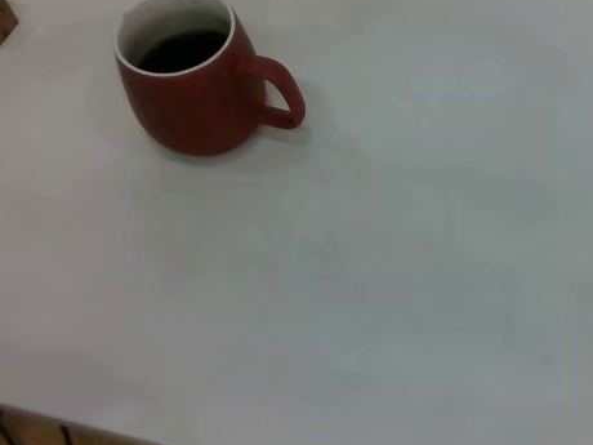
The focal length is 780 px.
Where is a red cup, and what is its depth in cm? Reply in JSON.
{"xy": [204, 108], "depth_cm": 52.6}
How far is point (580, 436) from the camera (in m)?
0.469
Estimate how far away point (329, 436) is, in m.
0.469
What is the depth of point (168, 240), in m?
0.537
